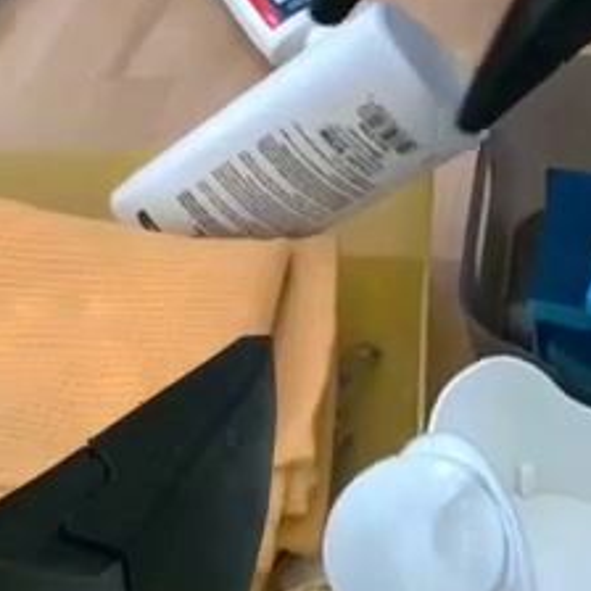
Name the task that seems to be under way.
Picking up or moving a bottle
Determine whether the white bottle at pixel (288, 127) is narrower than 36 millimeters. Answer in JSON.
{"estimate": false}
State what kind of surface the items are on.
A light wood-look surface
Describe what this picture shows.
Black gripper parts reach in around a white bottle with printed text and a barcode, near a folded orange cloth, some white plastic items and a dark bin.
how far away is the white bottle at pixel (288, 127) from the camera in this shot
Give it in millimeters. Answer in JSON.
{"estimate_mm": 284}
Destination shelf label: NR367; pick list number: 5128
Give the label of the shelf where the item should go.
NR367
